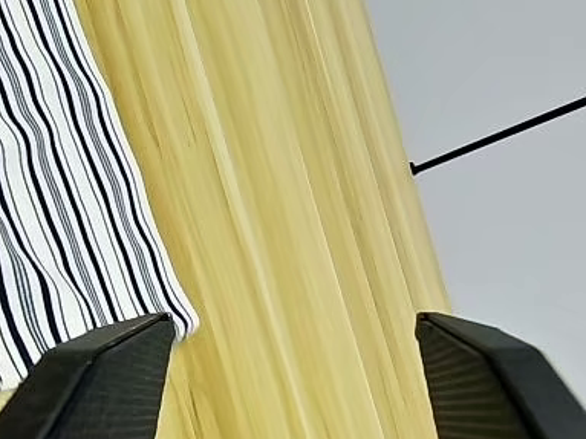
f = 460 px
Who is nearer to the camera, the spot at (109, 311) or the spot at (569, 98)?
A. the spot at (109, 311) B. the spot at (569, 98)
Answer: A. the spot at (109, 311)
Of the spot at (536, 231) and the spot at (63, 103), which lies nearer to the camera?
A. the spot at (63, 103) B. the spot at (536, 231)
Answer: A. the spot at (63, 103)
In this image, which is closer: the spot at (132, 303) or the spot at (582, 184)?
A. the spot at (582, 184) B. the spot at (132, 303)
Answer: B. the spot at (132, 303)
